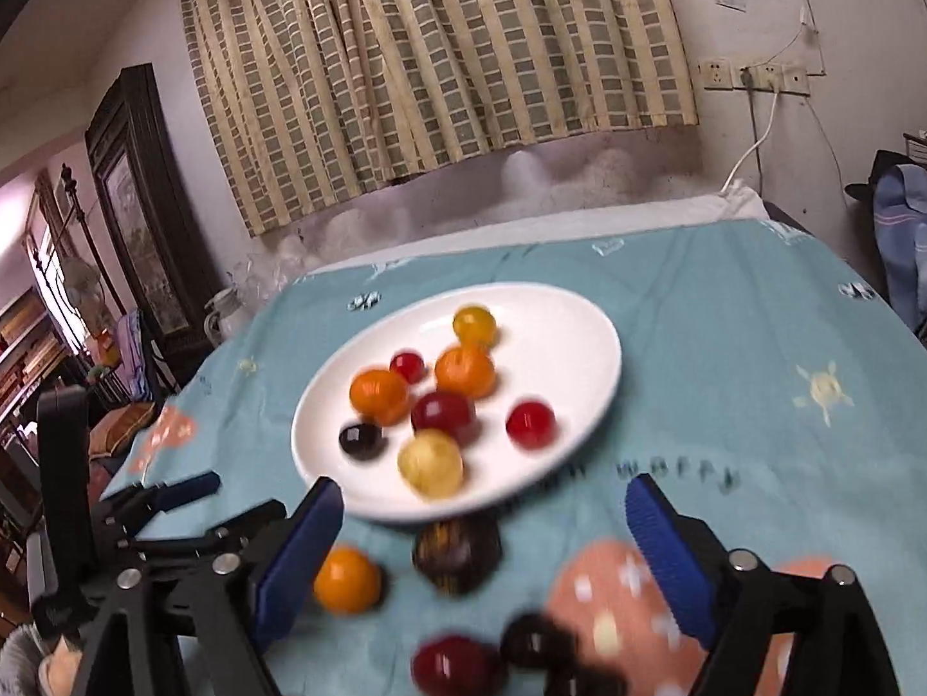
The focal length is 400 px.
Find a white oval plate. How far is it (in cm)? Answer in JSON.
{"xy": [558, 349], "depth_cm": 31.1}
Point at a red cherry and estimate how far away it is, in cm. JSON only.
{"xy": [529, 422], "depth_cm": 22.9}
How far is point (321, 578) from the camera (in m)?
0.176
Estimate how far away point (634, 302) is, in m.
0.338
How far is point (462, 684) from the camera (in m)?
0.121
